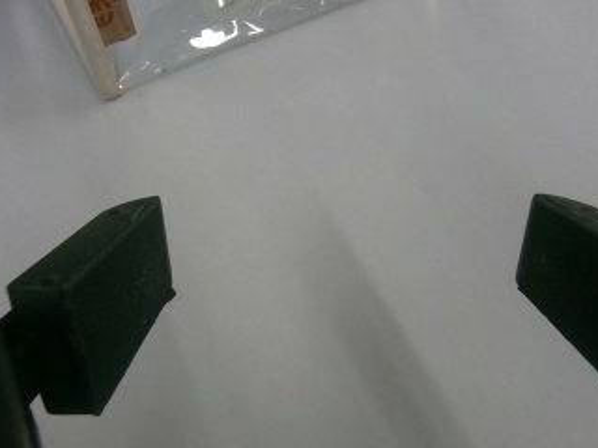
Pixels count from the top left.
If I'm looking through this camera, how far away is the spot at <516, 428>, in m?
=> Estimated at 0.139 metres.
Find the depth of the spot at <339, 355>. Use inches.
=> About 6.1 inches.
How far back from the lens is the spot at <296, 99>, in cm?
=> I'd estimate 21.0 centimetres.
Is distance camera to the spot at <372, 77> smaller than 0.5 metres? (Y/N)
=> Y.
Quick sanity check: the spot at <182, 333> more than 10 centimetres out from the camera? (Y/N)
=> Y.
